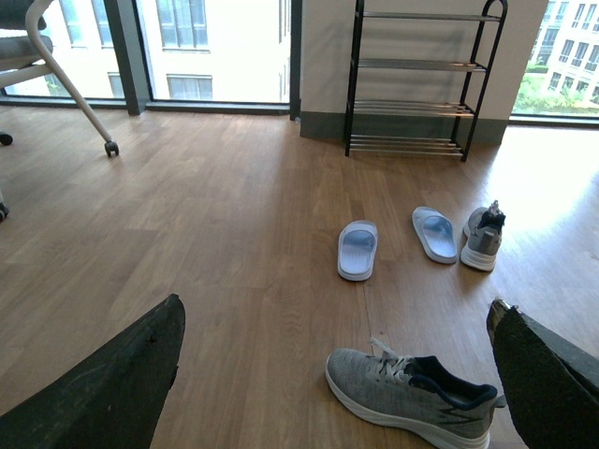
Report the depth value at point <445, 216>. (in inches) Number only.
44.0

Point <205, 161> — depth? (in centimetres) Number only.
148.9

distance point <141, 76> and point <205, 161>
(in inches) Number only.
35.2

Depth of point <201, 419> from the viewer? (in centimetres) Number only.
58.3

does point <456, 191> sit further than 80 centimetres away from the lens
yes

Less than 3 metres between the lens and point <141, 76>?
yes

